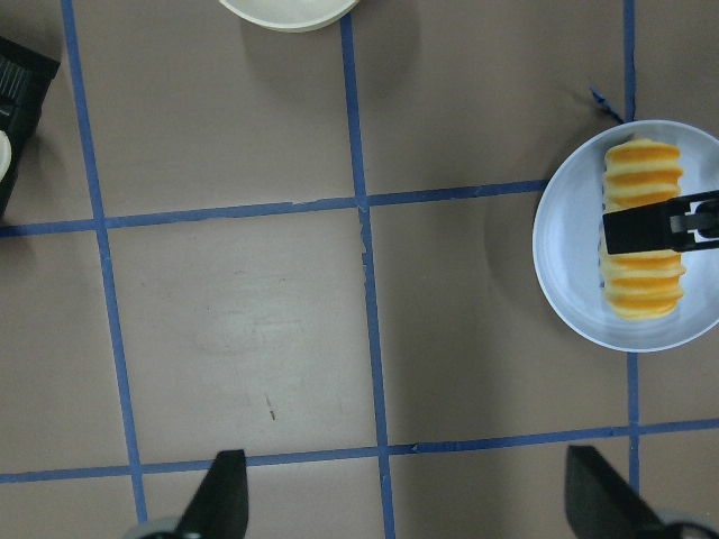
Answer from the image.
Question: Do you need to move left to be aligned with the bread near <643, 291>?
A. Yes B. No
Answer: B

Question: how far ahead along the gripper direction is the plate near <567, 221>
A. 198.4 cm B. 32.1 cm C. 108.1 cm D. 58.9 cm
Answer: B

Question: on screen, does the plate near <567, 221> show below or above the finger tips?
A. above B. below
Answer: A

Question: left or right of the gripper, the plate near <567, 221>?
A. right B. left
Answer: A

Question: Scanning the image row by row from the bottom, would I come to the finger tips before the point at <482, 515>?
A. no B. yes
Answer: A

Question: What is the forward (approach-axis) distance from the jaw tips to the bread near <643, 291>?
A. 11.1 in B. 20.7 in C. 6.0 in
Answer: A

